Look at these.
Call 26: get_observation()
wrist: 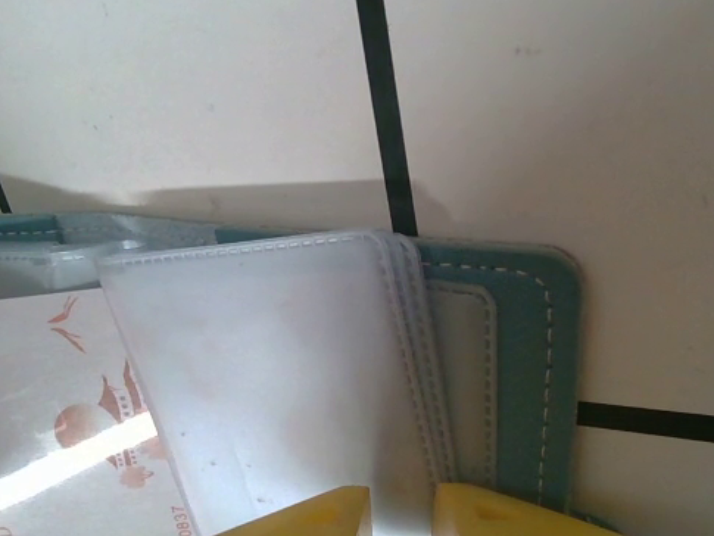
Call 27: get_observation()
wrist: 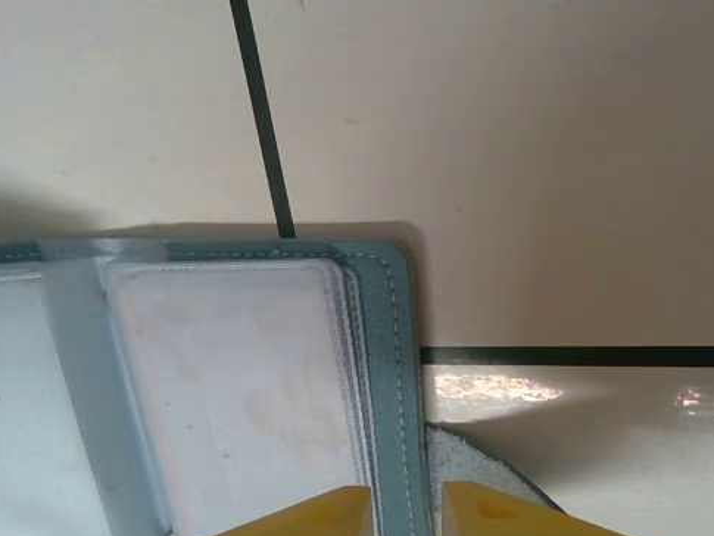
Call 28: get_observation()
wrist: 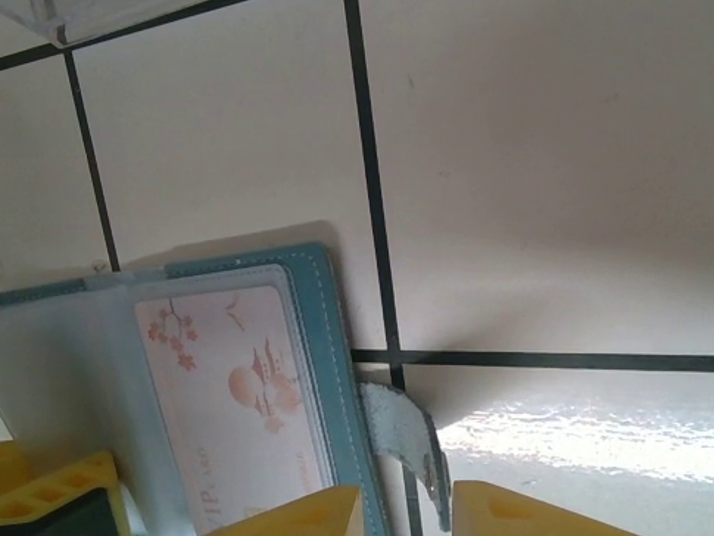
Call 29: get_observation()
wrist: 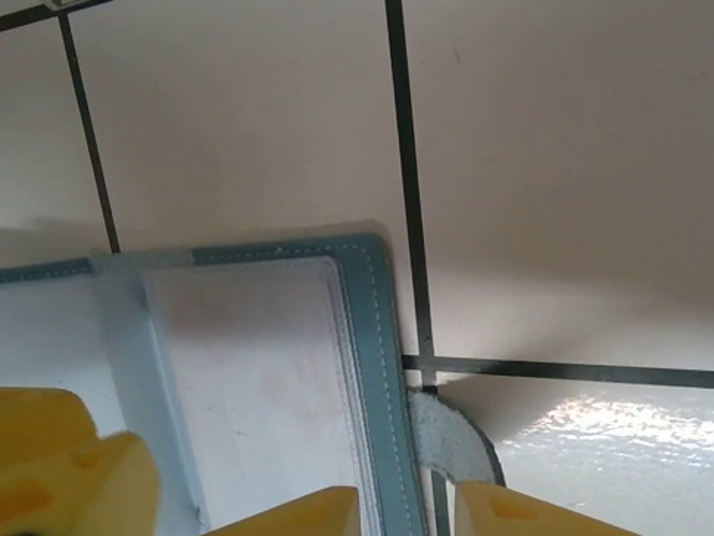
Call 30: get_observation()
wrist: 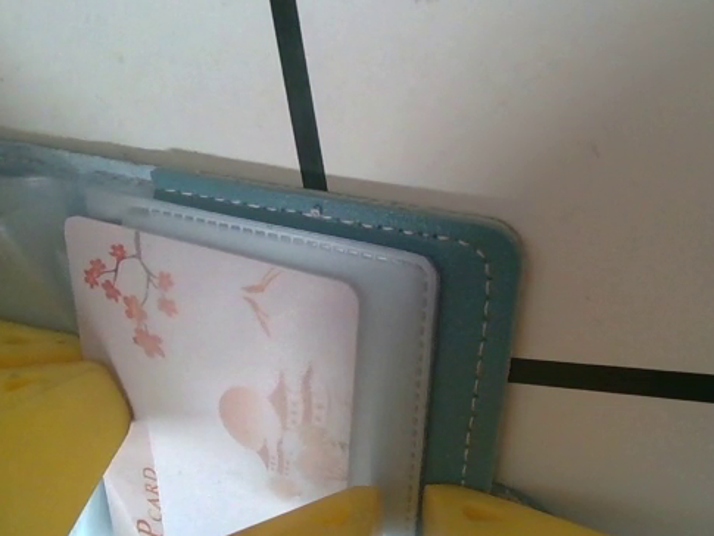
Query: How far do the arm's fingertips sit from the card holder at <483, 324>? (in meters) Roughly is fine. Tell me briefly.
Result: My estimate: 0.04m.
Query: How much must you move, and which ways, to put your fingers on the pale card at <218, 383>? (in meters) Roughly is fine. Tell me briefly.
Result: To get to the pale card at <218, 383>: 0.03m to the left, 0.02m up and 0.01m forward.
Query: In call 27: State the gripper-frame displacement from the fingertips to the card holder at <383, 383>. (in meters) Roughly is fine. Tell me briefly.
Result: Move the gripper 0.00m to the left, 0.00m up and 0.03m forward.
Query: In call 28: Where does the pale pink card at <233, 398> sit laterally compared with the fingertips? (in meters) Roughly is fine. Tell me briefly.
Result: Should be 0.05m to the left.
